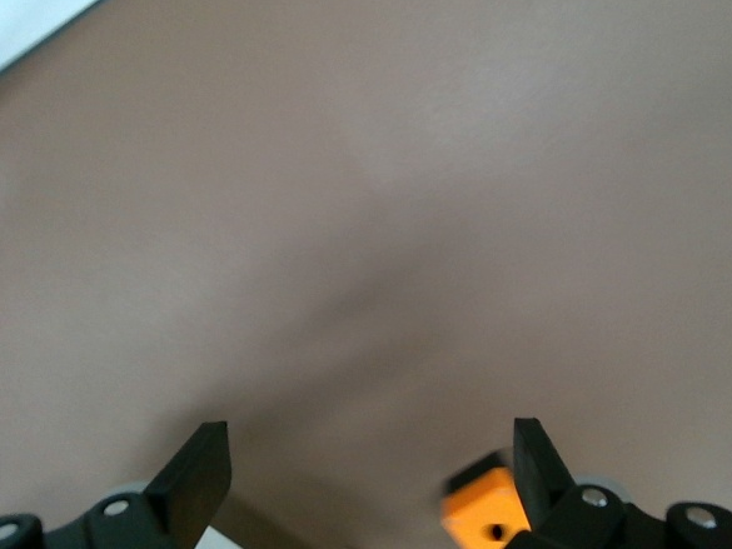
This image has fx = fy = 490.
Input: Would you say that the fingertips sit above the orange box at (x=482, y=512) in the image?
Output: Yes.
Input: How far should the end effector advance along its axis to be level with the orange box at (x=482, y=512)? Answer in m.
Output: About 0.292 meters along the axis.
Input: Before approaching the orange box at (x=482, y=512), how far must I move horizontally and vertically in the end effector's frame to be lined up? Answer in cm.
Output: Move 9.2 centimeters right and 23.8 centimeters down.
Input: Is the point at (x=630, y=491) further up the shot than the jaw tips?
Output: No.
